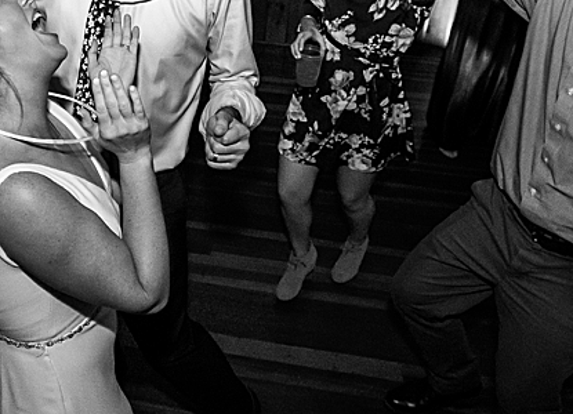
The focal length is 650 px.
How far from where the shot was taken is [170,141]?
187cm

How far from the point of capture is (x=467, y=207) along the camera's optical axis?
1.89m

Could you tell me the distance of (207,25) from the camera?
5.81 feet

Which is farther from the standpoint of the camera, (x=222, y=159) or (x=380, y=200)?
(x=380, y=200)

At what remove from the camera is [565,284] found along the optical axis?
1.65 metres

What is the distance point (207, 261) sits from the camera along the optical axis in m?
2.68

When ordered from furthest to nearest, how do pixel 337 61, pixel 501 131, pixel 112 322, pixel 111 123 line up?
pixel 337 61 > pixel 501 131 > pixel 112 322 > pixel 111 123

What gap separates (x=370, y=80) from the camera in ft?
7.28

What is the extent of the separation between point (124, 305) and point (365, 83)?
133 centimetres

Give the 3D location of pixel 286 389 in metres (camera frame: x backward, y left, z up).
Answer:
(-2.24, 0.01, -0.57)

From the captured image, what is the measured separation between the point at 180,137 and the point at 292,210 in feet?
2.09

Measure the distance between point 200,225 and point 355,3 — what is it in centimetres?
121

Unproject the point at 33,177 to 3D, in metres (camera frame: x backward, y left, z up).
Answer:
(-1.10, 0.44, 0.05)

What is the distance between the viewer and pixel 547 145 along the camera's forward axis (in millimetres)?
1590

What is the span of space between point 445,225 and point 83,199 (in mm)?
1061

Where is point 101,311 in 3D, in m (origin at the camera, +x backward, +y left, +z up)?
(-1.34, 0.38, -0.20)

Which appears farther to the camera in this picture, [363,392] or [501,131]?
[363,392]

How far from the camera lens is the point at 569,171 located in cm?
155

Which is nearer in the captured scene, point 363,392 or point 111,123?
point 111,123

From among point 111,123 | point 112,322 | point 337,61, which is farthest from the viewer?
point 337,61

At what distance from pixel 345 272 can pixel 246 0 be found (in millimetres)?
1225

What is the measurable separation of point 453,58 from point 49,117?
4.59 feet

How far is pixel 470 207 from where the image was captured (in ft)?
6.18
